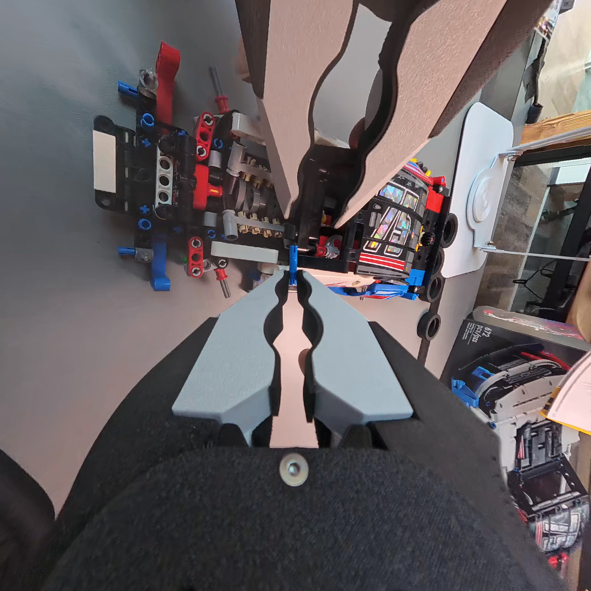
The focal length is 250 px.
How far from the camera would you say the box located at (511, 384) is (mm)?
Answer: 394 millimeters
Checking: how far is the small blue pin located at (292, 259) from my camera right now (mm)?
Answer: 147 millimeters
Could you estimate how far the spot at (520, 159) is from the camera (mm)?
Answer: 1528 millimeters
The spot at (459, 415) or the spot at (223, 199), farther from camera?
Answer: the spot at (223, 199)
